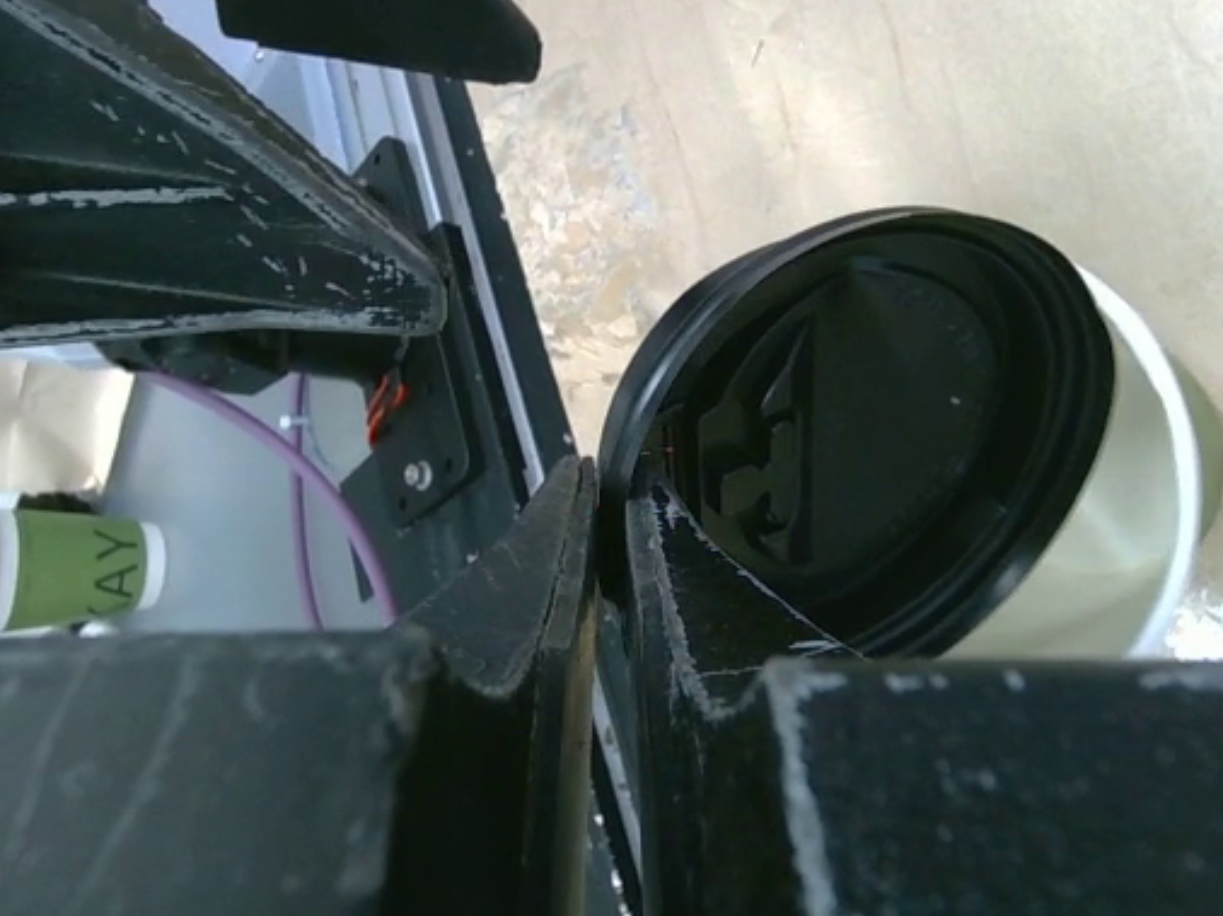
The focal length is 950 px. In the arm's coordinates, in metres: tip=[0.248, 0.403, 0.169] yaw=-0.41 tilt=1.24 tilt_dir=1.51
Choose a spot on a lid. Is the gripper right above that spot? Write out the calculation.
Lid: at (873, 407)
Going straight down, the gripper lands at: (612, 477)
Error right in the image ≈ 0.025 m
Error up in the image ≈ 0.012 m
Image right, in the arm's axes = (cos(yaw), sin(yaw)) = (cos(-0.41), sin(-0.41)) = (0.917, -0.399)
Image up, in the arm's axes = (-sin(yaw), cos(yaw)) = (0.399, 0.917)
Move = error right * image right + error up * image up = 0.025 * (0.917, -0.399) + 0.012 * (0.399, 0.917) = (0.028, 0.001) m
New position = tip + move = (0.248, 0.403) + (0.028, 0.001) = (0.276, 0.404) m
Distance to move = sqrt(0.028^2 + 0.001^2) = 0.028 m
Lined up (within 0.02 m)? 0.028 >= 0.02, so no
